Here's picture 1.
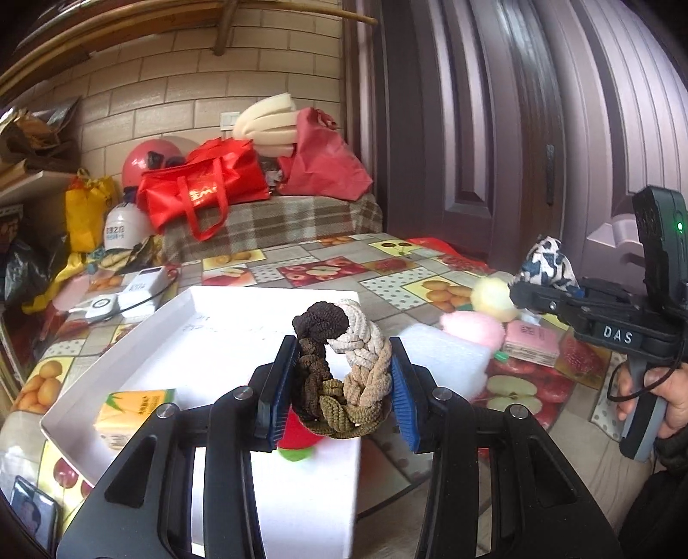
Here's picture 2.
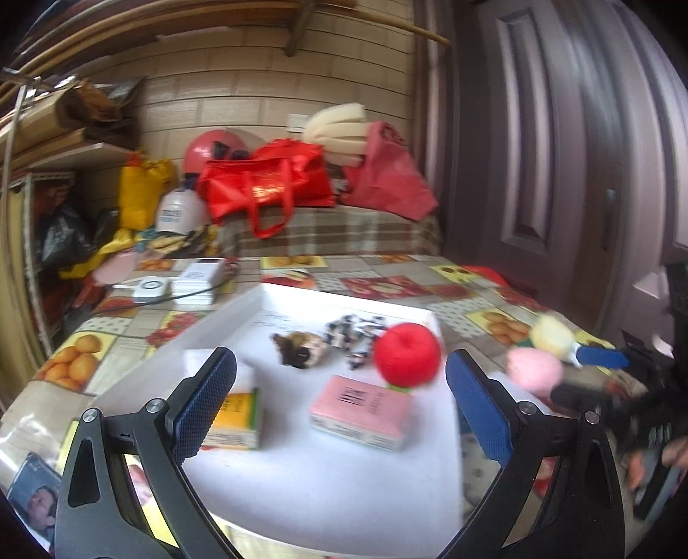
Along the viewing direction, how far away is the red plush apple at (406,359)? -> 22.8 cm
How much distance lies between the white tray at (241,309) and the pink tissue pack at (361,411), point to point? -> 22.0 cm
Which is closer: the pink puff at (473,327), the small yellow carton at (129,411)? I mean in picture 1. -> The small yellow carton
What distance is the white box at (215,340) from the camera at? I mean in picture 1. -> 29.3 cm
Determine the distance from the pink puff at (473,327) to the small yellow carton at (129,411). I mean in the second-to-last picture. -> 32.7 cm
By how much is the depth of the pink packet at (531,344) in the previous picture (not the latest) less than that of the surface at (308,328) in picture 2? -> 11.8 cm
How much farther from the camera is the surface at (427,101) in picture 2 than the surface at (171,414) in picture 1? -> 81.5 cm
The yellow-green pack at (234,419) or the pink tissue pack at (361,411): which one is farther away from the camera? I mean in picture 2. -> The pink tissue pack
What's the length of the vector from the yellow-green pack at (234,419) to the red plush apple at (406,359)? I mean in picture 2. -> 15.4 cm
